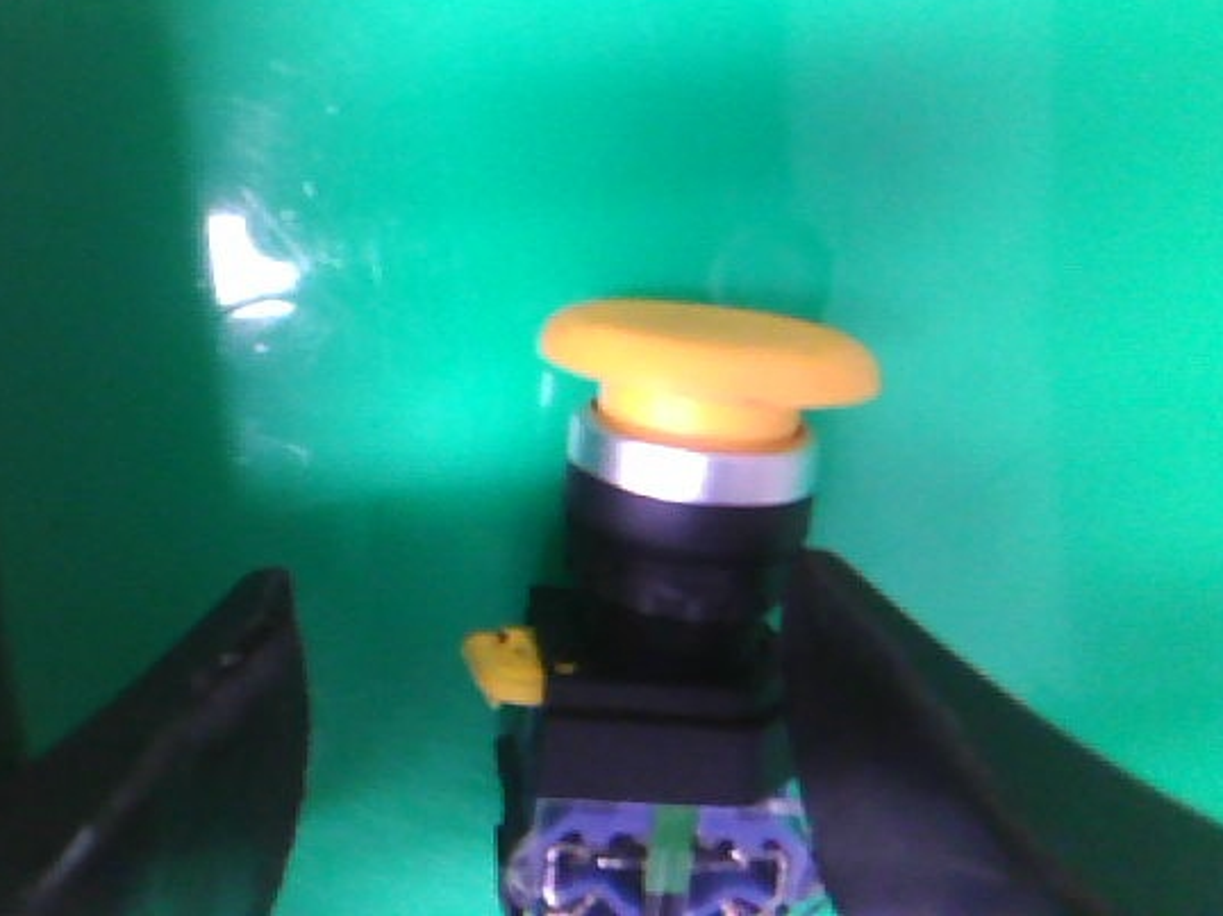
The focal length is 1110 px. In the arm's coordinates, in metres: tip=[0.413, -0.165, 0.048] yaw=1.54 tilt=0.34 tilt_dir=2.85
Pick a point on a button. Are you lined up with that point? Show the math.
Button: at (699, 505)
Where the gripper would land: (551, 648)
Gap right in the picture ~ 0.016 m
Gap up in the picture ~ 0.014 m
Picture right, in the arm's axes = (cos(yaw), sin(yaw)) = (cos(1.54), sin(1.54)) = (0.031, 1.000)
Picture up, in the arm's axes = (-sin(yaw), cos(yaw)) = (-1.000, 0.031)
Move = gap right * picture right + gap up * picture up = 0.016 * (0.031, 1.000) + 0.014 * (-1.000, 0.031) = (-0.014, 0.016) m
Goal = tip + move = (0.413, -0.165) + (-0.014, 0.016) = (0.399, -0.149) m
Length of the move = sqrt((-0.014)**2 + 0.016**2) = 0.021 m
Lined up (within 0.02 m)? 0.021 >= 0.02, so no
